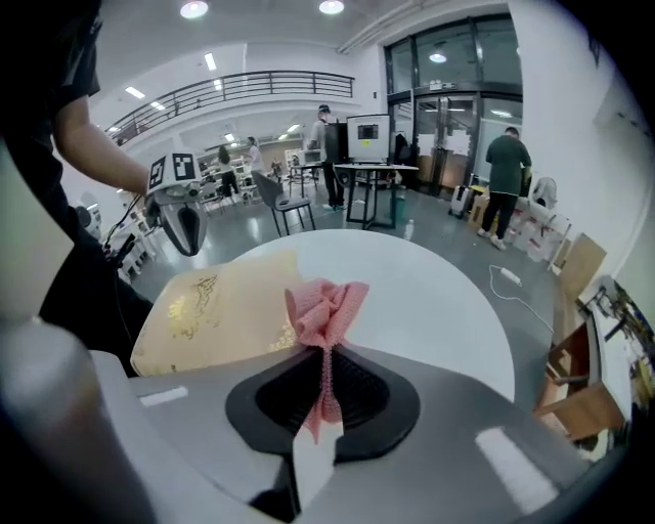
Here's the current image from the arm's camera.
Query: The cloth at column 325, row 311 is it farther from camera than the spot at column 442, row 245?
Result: No
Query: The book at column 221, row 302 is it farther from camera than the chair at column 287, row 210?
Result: No
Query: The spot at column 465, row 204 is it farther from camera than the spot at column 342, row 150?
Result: Yes
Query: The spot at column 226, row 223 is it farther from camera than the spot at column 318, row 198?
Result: No
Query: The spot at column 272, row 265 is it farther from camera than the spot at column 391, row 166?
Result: No
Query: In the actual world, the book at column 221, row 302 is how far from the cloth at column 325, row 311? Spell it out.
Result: Sixteen centimetres
